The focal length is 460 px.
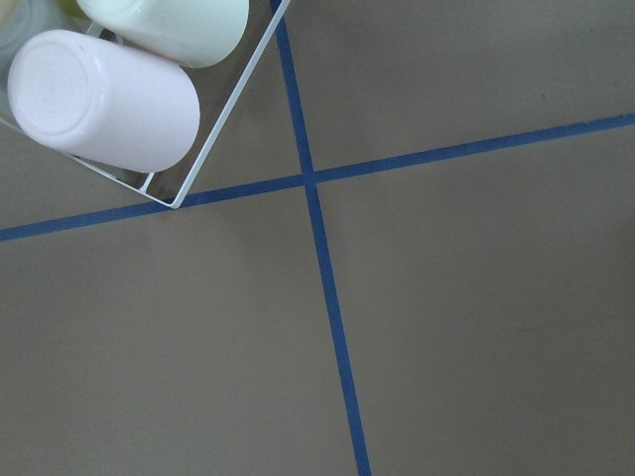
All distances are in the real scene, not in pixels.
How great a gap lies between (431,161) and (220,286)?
0.657 feet

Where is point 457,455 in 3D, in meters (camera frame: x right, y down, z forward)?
(0.110, 0.170, 0.363)

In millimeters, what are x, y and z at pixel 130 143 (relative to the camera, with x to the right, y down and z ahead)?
(-101, -53, 250)

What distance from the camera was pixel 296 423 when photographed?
0.365 m

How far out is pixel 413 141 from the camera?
382 millimetres

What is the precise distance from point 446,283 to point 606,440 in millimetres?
177

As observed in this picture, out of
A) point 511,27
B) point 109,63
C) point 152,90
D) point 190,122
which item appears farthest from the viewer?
point 511,27

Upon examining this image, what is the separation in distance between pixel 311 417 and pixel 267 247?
0.140m

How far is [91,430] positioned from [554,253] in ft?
1.303

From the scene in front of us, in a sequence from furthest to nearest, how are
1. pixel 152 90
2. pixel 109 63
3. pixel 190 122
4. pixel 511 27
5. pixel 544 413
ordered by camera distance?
1. pixel 511 27
2. pixel 544 413
3. pixel 190 122
4. pixel 152 90
5. pixel 109 63

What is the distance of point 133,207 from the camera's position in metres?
0.377

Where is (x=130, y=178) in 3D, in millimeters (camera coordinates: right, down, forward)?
(-153, -51, 376)

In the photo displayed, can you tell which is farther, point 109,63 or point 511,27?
point 511,27

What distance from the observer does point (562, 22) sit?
1.278 ft

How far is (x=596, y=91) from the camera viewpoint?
38.5 cm

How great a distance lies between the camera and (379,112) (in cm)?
38.4

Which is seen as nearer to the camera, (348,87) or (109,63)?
(109,63)

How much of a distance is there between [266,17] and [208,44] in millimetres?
124

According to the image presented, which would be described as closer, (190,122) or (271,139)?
(190,122)

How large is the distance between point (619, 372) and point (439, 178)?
212mm

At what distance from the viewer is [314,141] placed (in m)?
0.382

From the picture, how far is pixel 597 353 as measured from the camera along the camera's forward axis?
0.369 metres

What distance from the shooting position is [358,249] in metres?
0.375
